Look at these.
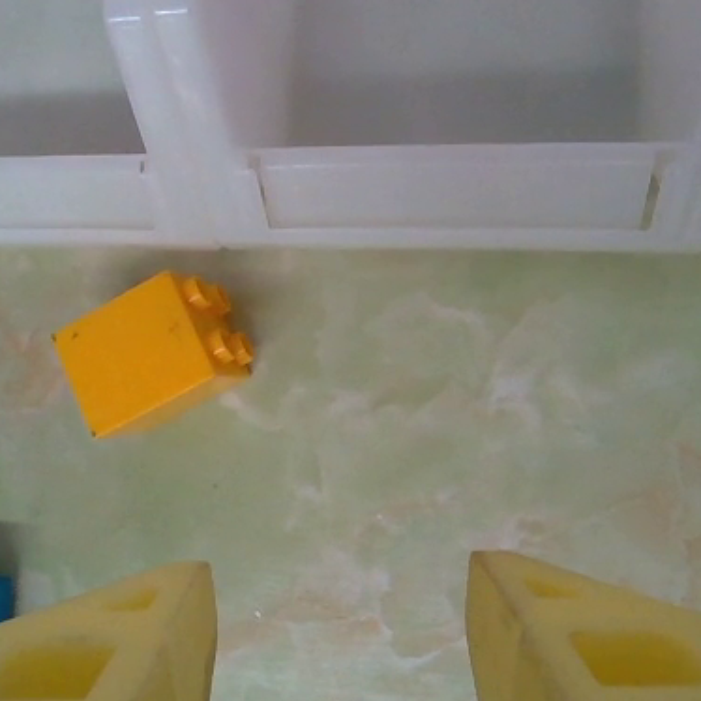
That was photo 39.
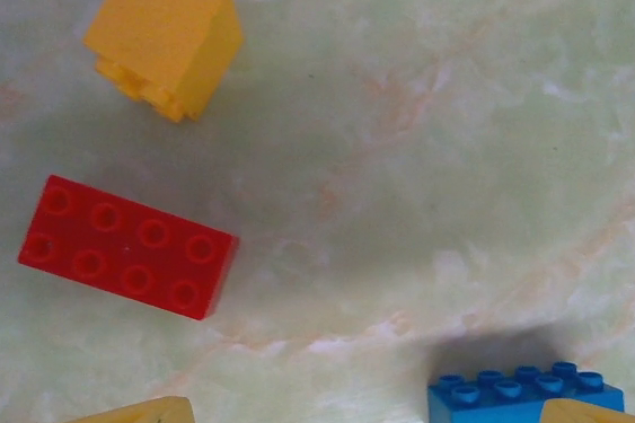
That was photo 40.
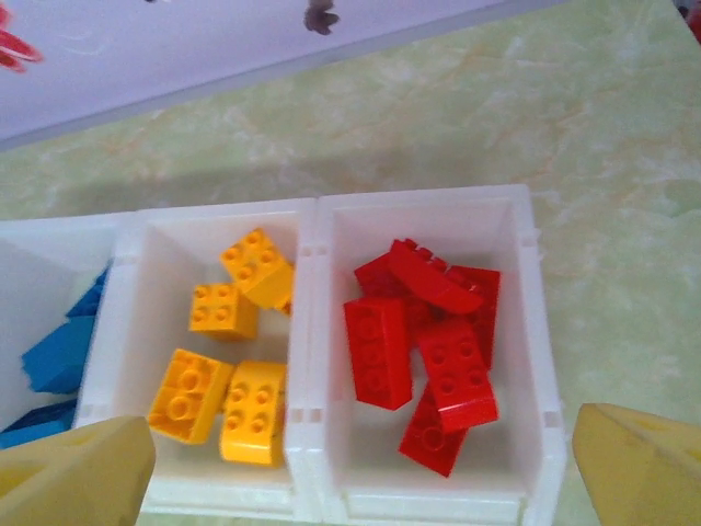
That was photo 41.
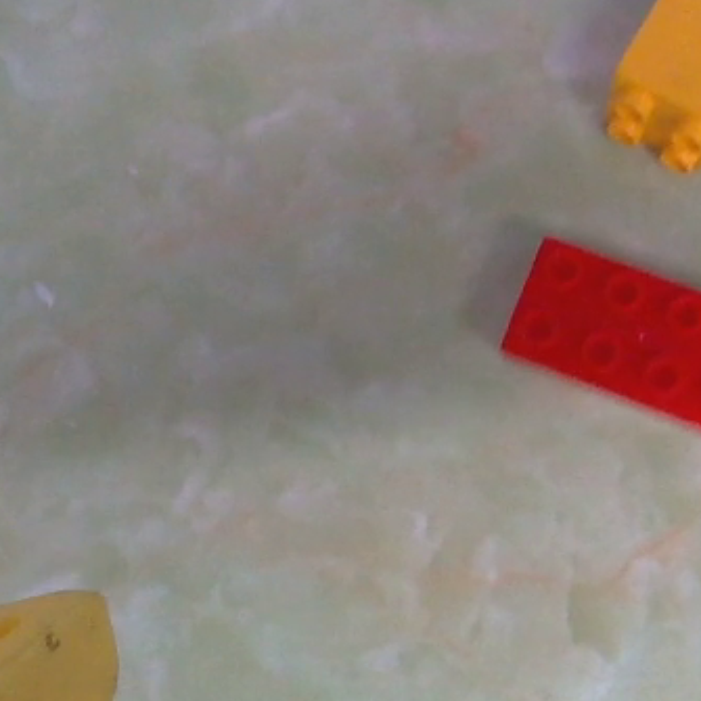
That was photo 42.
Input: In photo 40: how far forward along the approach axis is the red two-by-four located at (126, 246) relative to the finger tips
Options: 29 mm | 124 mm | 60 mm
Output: 60 mm
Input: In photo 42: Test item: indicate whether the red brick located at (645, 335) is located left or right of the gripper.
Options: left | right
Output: right
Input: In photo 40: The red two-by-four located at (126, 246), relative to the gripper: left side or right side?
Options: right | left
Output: left
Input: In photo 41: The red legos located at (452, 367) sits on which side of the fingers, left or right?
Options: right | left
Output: right
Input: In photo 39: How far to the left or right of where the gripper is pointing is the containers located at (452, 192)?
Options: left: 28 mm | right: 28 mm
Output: right: 28 mm
